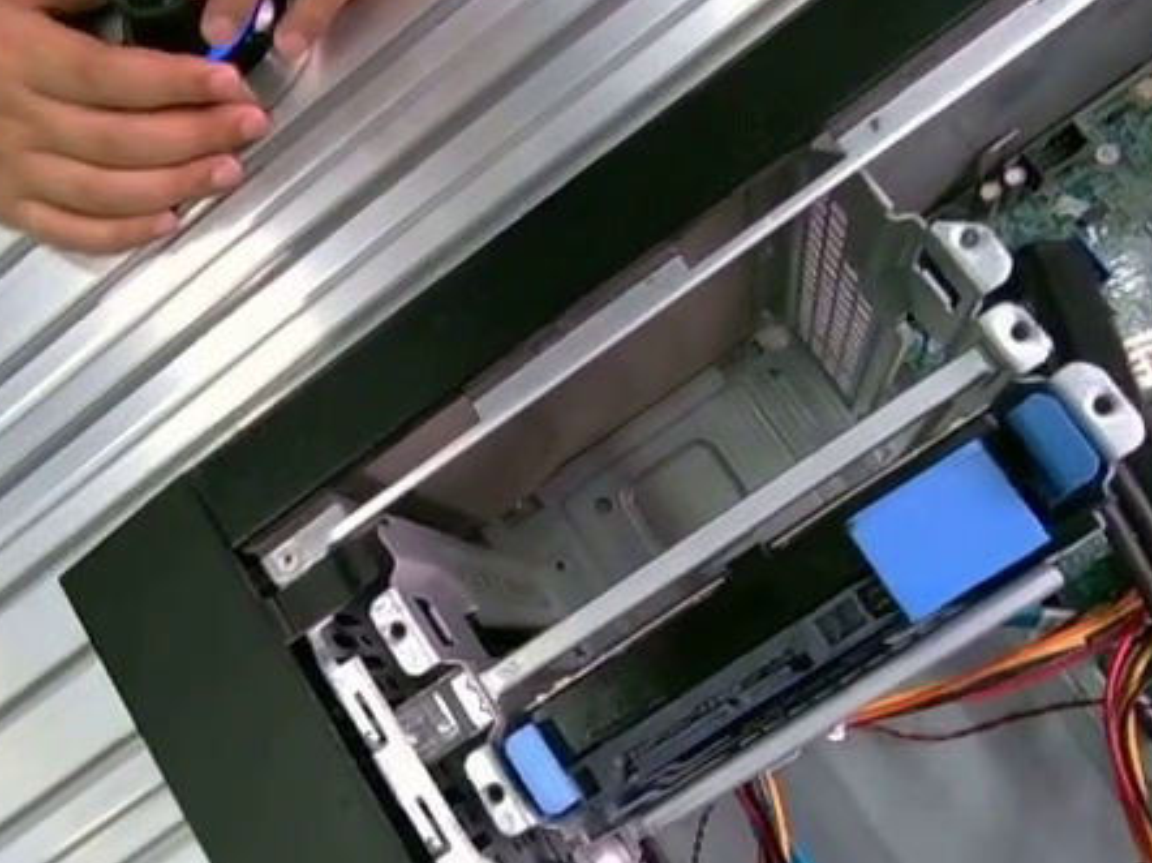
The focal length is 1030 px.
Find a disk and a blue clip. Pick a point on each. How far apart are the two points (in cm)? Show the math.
Disk: at (796, 663), depth ≈ 18.6 cm
Blue clip: at (540, 770), depth ≈ 18.7 cm
Gap in the image plane ≈ 5.0 cm
Depth gap = 18.7 − 18.6 = 0.1 cm
Distance = √(gap in the image plane² + depth gap²) = √(5.0² + 0.1²) = 5.0 cm
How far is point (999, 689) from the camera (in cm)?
25.2
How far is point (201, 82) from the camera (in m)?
0.353
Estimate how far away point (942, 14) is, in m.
0.164
